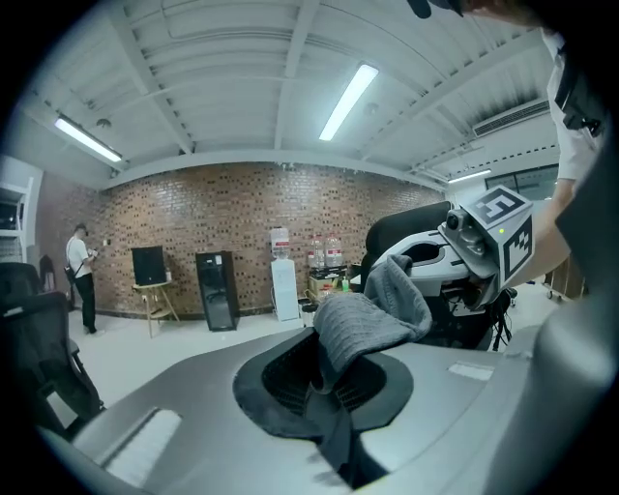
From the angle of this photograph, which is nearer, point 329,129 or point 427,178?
point 329,129

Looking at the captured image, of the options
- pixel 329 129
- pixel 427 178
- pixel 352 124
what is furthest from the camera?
pixel 427 178

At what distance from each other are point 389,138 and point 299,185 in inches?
68.41

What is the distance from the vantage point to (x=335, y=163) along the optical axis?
98.45 inches

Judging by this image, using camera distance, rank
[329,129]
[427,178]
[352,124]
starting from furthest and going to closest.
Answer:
1. [427,178]
2. [352,124]
3. [329,129]

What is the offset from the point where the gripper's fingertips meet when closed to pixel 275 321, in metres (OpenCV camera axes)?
(-0.571, 0.987, 1.842)

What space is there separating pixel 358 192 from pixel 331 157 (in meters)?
0.856

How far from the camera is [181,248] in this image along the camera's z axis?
178.7cm

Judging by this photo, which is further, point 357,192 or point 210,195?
point 357,192

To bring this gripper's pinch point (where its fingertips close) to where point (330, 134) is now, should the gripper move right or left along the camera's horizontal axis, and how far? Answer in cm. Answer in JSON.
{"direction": "right", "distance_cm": 20.0}

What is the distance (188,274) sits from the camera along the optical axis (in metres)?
1.830

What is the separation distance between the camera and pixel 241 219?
6.787ft

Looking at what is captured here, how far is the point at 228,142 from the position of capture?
194.7 cm

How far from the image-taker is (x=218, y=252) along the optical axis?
1625 mm

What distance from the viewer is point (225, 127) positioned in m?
1.603

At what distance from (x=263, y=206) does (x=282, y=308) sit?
5.120ft

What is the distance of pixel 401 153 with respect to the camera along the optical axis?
101.76 inches

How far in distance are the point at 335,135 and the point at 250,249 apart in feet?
7.820

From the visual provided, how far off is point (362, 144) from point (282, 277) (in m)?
2.796

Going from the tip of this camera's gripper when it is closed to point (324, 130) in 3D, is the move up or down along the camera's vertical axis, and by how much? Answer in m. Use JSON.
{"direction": "up", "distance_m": 1.547}

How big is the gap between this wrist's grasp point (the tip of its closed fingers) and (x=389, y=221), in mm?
484

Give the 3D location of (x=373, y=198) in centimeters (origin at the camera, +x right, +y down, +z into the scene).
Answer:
(121.4, -103.9, 279.2)

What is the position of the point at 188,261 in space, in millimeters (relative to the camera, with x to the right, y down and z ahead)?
(-1922, 185, 1829)

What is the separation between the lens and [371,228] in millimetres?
540

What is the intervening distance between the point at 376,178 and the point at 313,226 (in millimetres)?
1805

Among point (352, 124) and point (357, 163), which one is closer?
point (352, 124)

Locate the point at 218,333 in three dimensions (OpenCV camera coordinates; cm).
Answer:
(-126.9, 110.7, 157.9)
